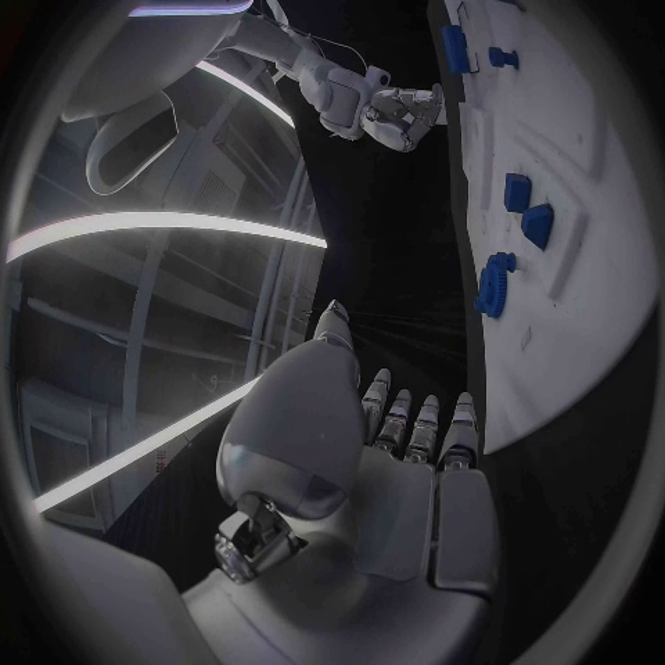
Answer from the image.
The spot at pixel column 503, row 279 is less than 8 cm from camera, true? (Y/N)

N

